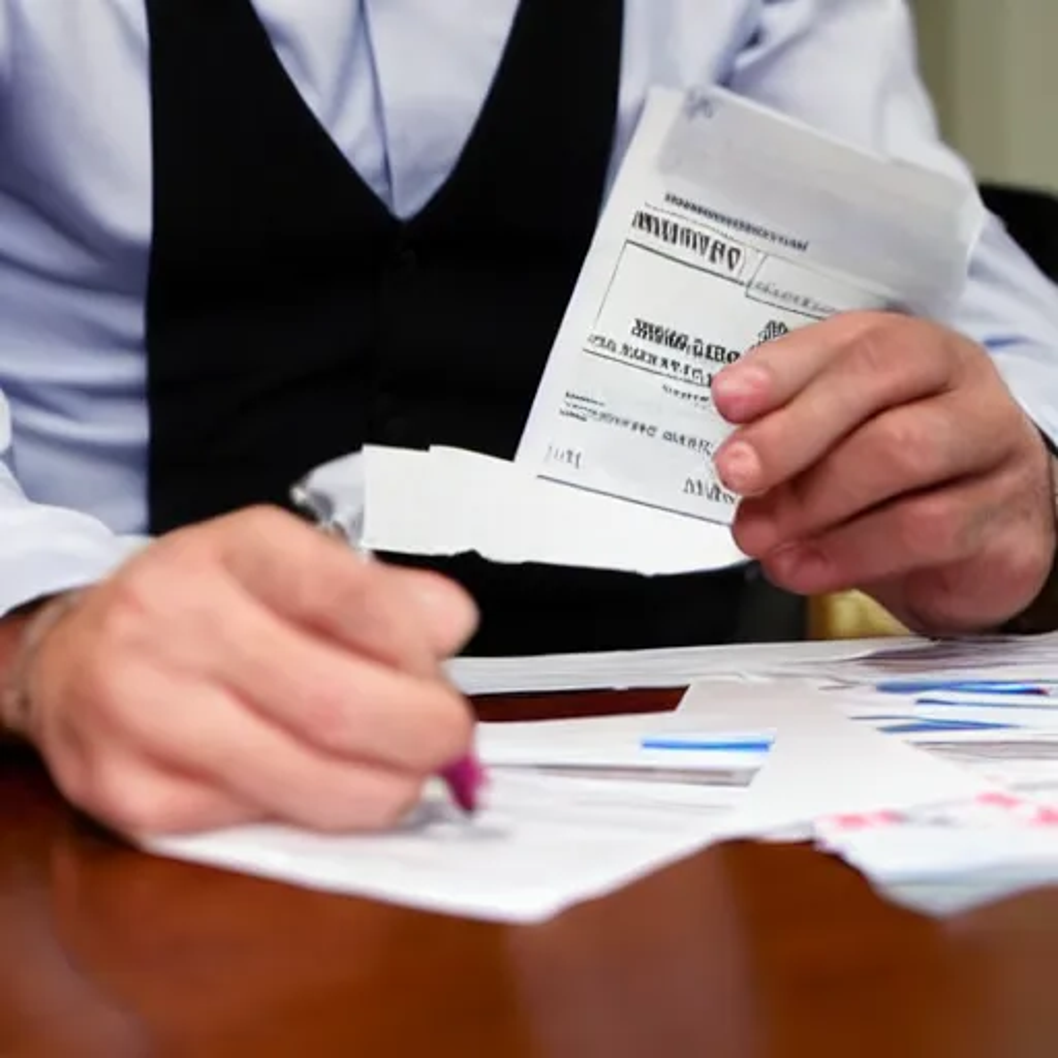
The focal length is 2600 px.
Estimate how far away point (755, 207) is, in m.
0.878
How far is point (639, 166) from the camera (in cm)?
86.4
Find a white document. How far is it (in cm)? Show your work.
Pixel: (486, 848)
Edge pixels: (147, 848), (718, 827)
Span in pixels = sqrt((718 - 147)^2 + (848 - 827)^2) = 571 px
Physical span ≈ 13.1 cm
Depth = focal length * physical span / span in pixels = 2600 * 13.1 / 571 = 59.6 cm
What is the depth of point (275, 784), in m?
0.601
